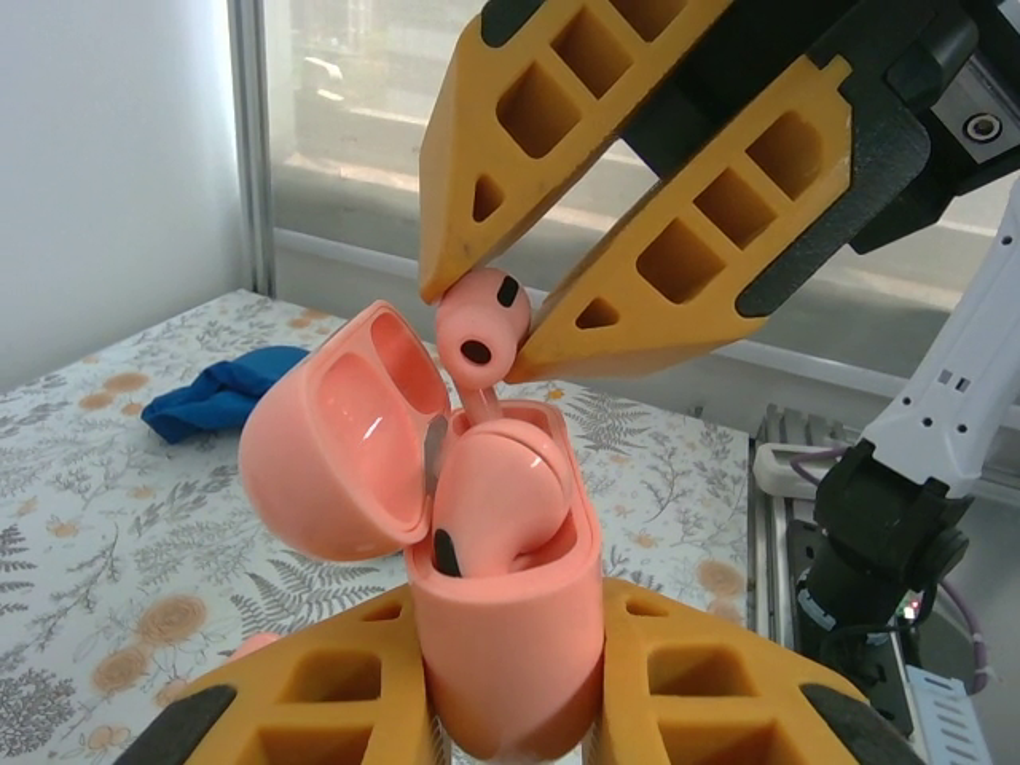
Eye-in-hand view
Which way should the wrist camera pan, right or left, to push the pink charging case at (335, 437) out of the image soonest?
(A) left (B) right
B
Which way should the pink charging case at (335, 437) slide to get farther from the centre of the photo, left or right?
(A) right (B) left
B
